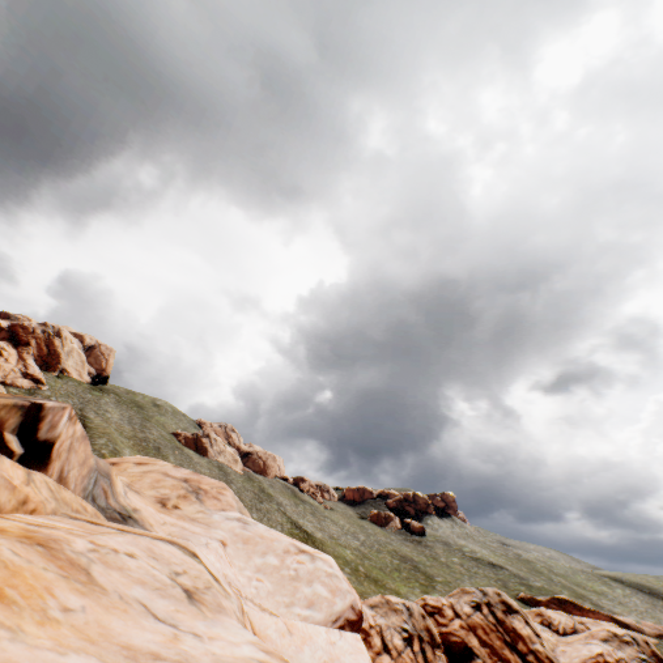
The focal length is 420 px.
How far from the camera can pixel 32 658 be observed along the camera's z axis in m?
3.55

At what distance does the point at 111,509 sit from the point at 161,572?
8743mm

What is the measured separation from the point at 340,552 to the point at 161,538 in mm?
63985

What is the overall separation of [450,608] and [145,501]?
42.8 m

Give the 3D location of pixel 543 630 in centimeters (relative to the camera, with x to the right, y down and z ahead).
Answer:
(2788, 4008, 5485)

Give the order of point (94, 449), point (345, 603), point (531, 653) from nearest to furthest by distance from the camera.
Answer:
point (345, 603)
point (531, 653)
point (94, 449)

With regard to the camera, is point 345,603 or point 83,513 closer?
point 83,513

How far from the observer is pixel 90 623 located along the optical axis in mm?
4596

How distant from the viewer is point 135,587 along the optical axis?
5926 millimetres

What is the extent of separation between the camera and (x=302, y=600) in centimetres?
1665

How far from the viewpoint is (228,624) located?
6254 millimetres

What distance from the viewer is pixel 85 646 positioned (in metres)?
4.09

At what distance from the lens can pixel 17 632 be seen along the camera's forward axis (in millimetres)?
3857

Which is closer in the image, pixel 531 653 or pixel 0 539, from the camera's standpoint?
pixel 0 539

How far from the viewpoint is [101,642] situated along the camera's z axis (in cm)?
429

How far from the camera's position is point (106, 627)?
468cm

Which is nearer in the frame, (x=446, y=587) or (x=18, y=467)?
(x=18, y=467)

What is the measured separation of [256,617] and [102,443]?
59114mm

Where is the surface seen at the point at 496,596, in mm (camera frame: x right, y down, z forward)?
(19933, 32757, 50410)

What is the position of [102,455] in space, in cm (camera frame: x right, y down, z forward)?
(-3240, 1776, 5541)

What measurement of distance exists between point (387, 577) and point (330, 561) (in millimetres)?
50330

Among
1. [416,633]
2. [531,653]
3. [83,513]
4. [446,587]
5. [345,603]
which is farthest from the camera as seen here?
[446,587]

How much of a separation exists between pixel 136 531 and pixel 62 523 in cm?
177
